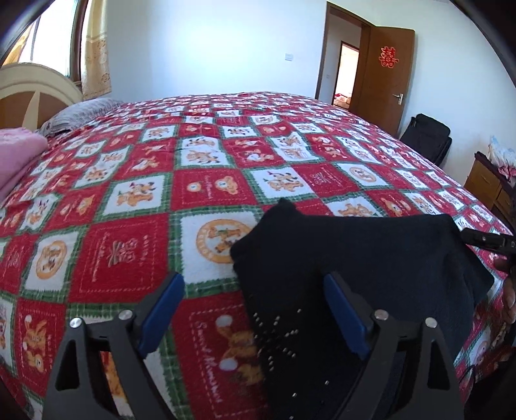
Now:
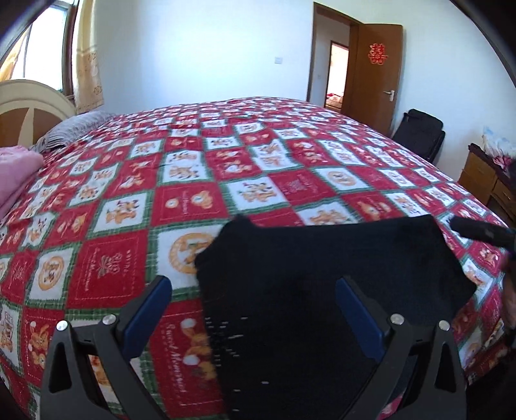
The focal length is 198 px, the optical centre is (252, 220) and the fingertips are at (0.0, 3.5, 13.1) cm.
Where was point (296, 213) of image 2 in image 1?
[325, 205]
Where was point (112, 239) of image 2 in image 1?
[125, 223]
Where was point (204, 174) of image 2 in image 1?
[225, 160]
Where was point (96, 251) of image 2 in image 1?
[106, 235]
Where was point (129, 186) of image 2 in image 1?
[143, 168]
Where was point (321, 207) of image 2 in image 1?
[348, 201]
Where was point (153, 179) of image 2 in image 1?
[170, 162]
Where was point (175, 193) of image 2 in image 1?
[197, 177]
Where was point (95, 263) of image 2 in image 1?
[105, 249]
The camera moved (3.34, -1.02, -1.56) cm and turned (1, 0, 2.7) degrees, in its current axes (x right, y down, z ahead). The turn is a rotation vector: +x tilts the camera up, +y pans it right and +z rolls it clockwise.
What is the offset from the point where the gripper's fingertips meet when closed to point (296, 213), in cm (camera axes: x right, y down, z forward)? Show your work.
In image 1: (325, 205)
Lens distortion: too large to triangulate
Depth by eye ≈ 25.4 cm
Right of the camera ≈ 5.8 cm
Down from the camera ≈ -0.9 cm
From the fingertips = (right, down, depth) − fingertips = (5.8, -0.9, 25.4) − (0.0, 3.5, 13.1) = (5.8, -4.4, 12.3) cm
Between the fingers? no
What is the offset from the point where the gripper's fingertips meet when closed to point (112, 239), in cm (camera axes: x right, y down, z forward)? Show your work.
In image 1: (125, 223)
Lens distortion: too large to triangulate
Depth by eye ≈ 18.7 cm
Right of the camera ≈ -16.2 cm
Down from the camera ≈ 2.2 cm
From the fingertips = (right, down, depth) − fingertips = (-16.2, 2.2, 18.7) − (0.0, 3.5, 13.1) = (-16.2, -1.3, 5.6) cm
Between the fingers? no
